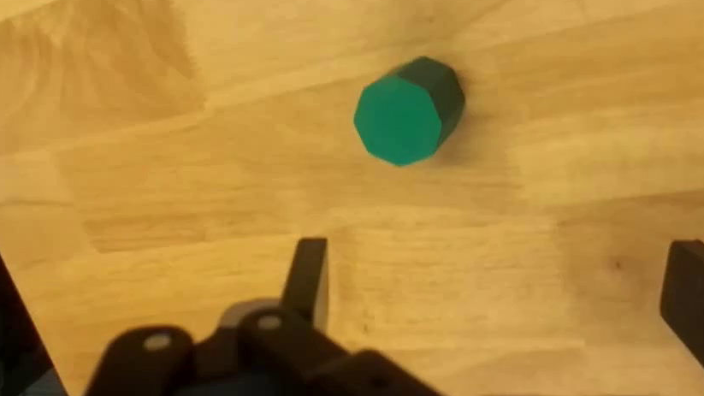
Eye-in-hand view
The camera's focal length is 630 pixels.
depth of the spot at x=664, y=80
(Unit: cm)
24.7 cm
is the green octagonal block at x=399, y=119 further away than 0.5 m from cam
No
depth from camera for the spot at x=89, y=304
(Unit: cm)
44.9 cm
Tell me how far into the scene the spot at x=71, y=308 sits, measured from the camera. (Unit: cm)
46.0 cm
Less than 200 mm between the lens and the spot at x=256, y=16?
No
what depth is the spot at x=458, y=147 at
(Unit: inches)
11.5 in
